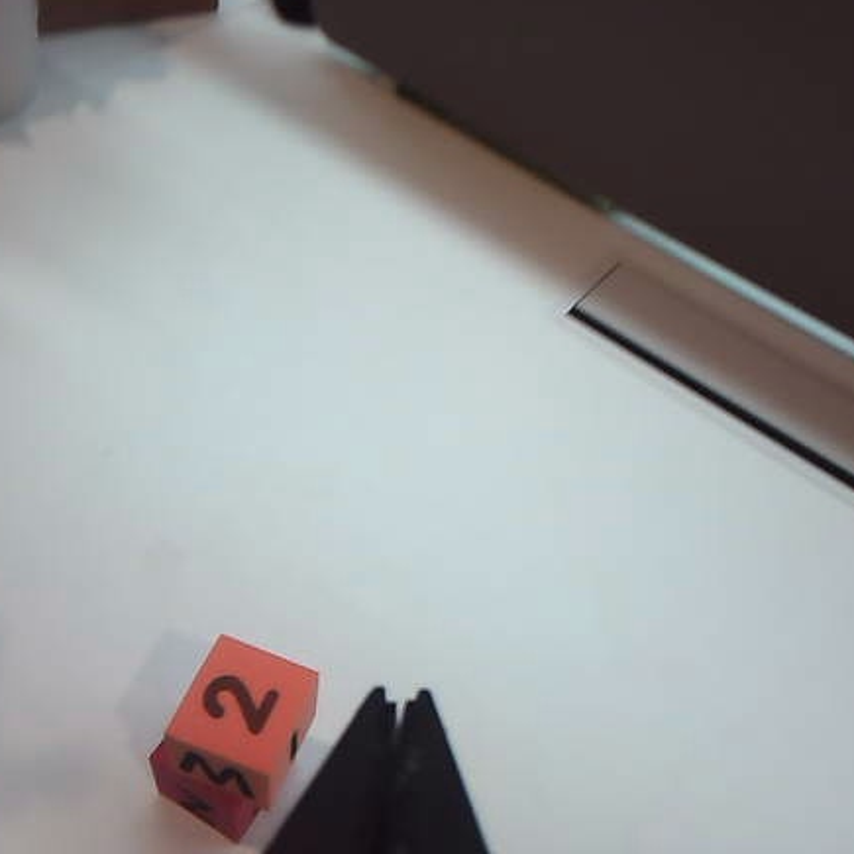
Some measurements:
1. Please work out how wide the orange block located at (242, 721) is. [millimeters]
54 mm.
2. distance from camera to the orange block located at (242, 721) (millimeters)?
394 mm.
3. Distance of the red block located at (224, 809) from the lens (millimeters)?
424 mm.
